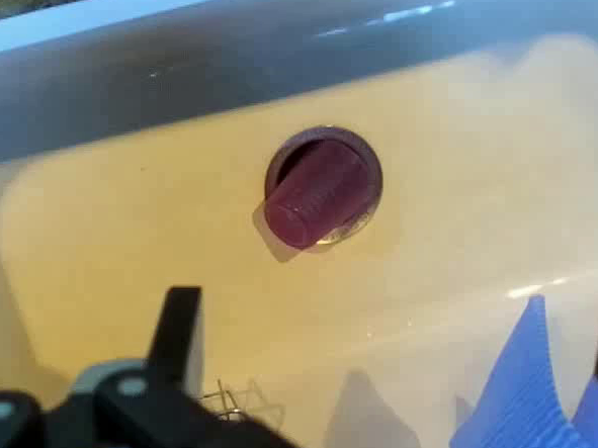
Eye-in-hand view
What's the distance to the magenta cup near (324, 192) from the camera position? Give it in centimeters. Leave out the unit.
65.9
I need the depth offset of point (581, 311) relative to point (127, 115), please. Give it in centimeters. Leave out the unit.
12.9
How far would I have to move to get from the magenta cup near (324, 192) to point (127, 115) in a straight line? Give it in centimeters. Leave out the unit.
18.4
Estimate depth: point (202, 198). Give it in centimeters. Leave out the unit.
67.5
